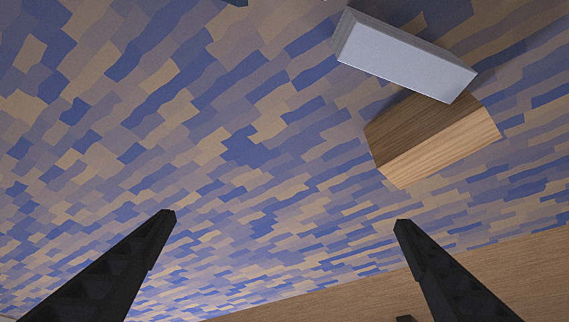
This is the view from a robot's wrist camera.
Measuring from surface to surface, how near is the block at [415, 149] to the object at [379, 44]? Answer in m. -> 0.004
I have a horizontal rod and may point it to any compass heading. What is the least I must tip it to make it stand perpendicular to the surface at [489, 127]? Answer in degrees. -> 90
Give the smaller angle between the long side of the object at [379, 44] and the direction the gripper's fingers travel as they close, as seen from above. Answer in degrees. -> 19
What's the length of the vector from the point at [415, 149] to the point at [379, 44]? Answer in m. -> 0.106
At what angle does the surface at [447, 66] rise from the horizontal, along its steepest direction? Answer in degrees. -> 1
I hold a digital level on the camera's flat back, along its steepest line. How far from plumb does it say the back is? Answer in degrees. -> 48
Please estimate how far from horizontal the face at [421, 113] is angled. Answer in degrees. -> 90
